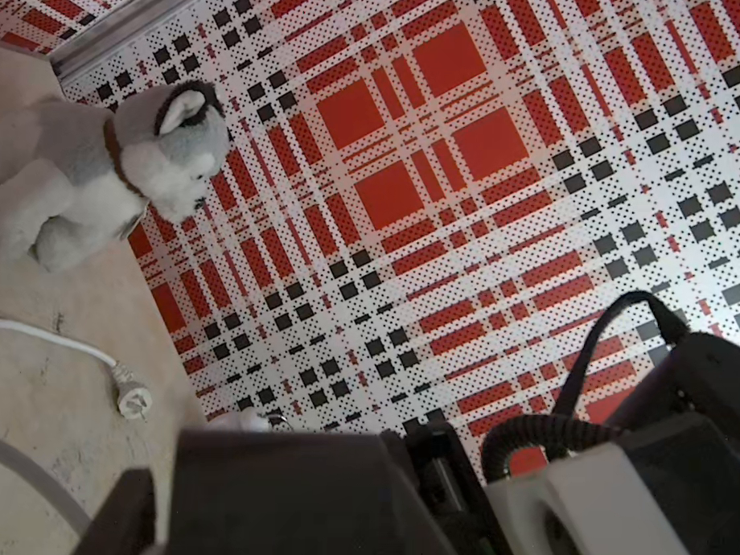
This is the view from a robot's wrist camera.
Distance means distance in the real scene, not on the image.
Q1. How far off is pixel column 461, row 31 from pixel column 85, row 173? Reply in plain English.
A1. About 19.7 in, straight-line.

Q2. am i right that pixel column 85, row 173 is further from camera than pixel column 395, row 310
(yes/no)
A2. no

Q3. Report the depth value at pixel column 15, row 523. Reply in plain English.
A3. Approximately 14.8 in.

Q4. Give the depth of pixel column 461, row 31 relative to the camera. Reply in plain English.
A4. I'd estimate 27.7 in.

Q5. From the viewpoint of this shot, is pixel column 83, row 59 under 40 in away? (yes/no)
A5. yes

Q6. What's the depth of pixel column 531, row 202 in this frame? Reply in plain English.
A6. I'd estimate 29.1 in.

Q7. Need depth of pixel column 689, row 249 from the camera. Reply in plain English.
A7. Pixel column 689, row 249 sits about 29.5 in away.

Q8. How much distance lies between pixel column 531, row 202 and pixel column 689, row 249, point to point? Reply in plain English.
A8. Straight line: 7.3 in.

